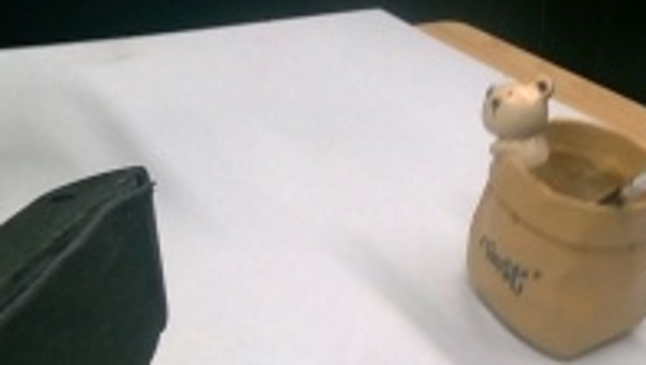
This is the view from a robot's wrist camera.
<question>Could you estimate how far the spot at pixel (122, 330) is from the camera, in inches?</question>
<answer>3.3 in</answer>
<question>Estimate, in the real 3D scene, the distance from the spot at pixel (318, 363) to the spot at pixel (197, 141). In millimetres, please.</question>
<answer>209 mm</answer>
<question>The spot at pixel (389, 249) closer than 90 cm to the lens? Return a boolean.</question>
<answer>true</answer>
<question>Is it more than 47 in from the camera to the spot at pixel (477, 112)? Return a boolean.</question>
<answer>false</answer>
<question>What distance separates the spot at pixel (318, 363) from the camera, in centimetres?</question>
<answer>29.1 cm</answer>
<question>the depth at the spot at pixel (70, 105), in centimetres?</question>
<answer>49.9 cm</answer>
